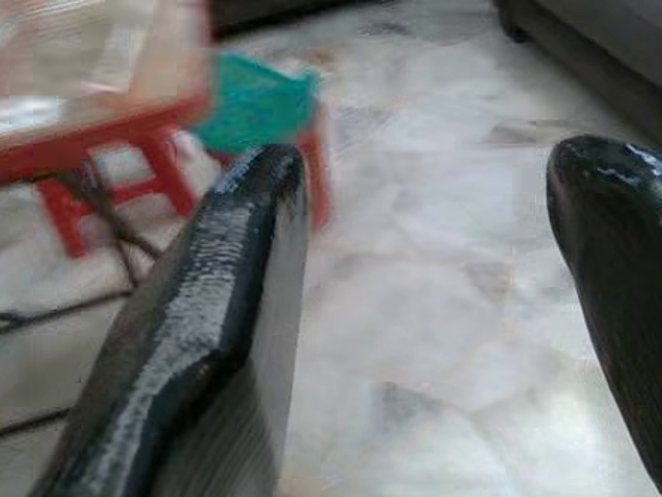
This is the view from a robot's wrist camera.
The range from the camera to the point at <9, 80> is 40 cm.
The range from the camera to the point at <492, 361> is 102 cm.
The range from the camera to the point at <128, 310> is 6 cm.
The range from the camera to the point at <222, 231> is 7 cm.
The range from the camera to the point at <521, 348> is 102 cm.
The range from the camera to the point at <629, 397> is 8 cm.
